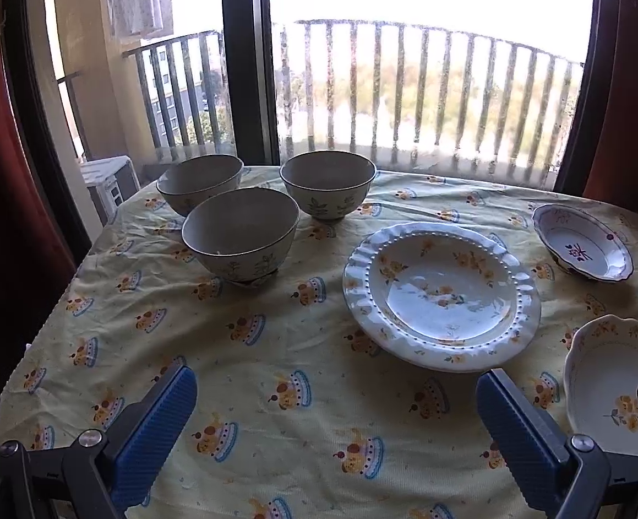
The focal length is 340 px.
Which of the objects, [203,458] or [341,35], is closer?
[203,458]

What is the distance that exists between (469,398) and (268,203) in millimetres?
292

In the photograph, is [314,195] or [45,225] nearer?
[314,195]

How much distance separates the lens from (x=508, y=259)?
1.110ft

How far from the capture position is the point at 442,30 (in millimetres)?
553

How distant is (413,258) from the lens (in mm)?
373

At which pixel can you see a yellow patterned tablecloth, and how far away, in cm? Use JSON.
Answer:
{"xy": [277, 370], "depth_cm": 28.5}

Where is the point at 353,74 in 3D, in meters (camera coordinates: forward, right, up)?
(0.661, 0.072, 0.407)

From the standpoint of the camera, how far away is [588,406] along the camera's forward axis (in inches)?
8.69

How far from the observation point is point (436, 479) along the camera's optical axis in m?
0.20

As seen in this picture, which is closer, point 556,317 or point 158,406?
point 158,406

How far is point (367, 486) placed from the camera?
0.664ft

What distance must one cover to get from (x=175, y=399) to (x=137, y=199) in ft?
1.67

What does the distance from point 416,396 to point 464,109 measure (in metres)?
0.68

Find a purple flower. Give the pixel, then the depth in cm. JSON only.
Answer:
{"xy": [582, 243], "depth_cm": 40.0}

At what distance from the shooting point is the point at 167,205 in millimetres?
511

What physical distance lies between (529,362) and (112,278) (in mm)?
494

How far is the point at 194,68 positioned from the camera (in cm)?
192.9

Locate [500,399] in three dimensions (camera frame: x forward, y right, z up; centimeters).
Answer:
(8.4, 5.4, -4.2)
